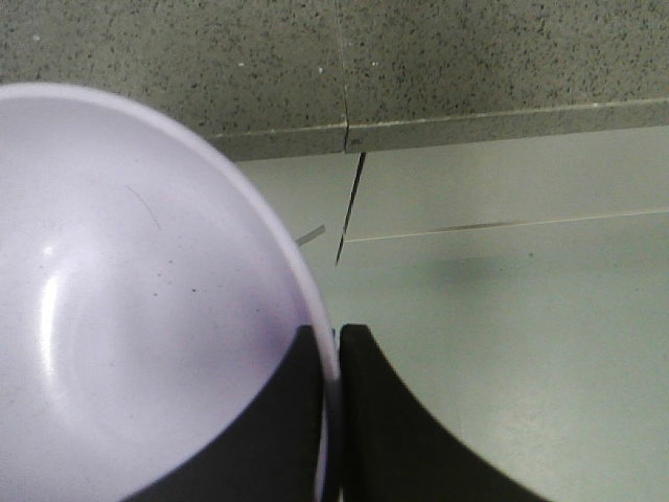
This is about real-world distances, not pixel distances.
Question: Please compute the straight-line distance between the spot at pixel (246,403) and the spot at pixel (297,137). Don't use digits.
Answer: Eighteen centimetres

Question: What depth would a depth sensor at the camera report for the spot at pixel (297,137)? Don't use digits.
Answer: Thirty centimetres

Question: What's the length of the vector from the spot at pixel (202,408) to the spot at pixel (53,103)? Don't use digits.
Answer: Nine centimetres

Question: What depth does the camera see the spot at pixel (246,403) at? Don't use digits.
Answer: Sixteen centimetres

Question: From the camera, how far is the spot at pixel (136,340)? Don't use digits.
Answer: Sixteen centimetres

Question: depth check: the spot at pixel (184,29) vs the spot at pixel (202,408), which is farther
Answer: The spot at pixel (184,29)

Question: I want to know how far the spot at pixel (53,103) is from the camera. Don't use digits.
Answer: Thirteen centimetres

